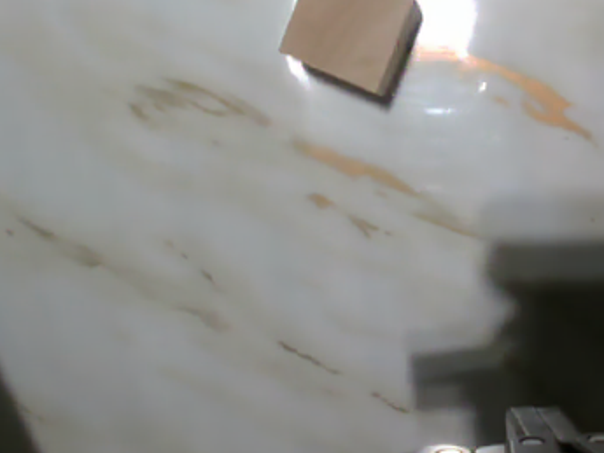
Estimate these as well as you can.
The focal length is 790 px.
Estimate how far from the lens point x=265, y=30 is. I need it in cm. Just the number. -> 42.0
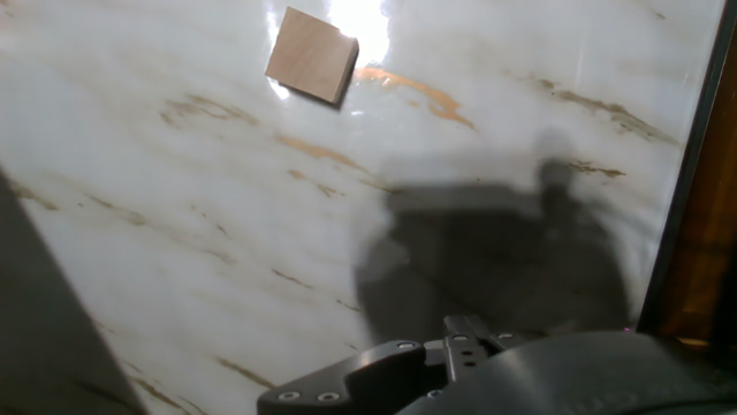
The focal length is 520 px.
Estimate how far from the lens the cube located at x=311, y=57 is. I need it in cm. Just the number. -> 35.2
